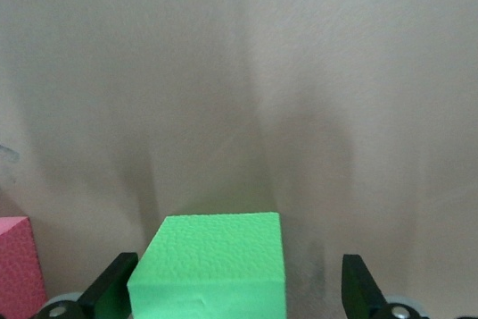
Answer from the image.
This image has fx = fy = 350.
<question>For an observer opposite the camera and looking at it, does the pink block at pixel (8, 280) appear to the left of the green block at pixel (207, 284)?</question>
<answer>no</answer>
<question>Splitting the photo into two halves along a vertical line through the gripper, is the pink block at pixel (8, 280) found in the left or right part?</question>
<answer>left</answer>
